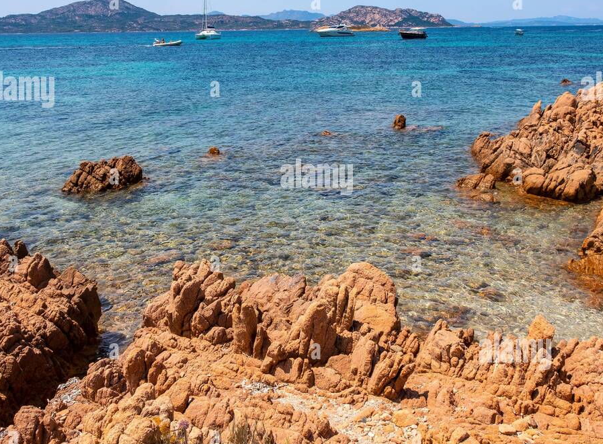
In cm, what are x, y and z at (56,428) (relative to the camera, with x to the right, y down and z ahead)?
(-419, 353, 924)

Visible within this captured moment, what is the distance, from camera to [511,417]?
9511 millimetres

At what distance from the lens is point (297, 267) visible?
1737cm

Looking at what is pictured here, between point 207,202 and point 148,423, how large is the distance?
1683 centimetres

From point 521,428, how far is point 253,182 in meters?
19.3

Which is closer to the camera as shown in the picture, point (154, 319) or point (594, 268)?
point (154, 319)

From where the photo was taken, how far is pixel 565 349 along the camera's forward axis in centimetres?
1141

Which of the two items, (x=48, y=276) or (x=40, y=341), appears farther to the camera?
(x=48, y=276)

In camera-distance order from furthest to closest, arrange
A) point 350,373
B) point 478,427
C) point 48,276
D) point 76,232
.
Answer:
point 76,232, point 48,276, point 350,373, point 478,427

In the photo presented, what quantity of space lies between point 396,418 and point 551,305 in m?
7.71

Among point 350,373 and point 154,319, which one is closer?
point 350,373

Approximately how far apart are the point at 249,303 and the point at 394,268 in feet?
23.0

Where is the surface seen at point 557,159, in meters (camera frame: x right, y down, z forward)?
(12.43, -3.02, 25.14)

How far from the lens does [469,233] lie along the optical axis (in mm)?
19701

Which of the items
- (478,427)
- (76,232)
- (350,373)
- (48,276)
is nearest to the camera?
(478,427)

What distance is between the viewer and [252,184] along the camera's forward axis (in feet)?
85.6

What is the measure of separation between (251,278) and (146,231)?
19.9 feet

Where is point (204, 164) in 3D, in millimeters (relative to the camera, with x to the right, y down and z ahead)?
(-5450, -3233, 29629)

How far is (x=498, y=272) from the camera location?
1671 centimetres

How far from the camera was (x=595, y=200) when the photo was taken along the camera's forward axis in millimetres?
22849

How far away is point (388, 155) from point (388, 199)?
25.7 feet

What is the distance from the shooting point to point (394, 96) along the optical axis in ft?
171

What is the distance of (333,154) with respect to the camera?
103 ft
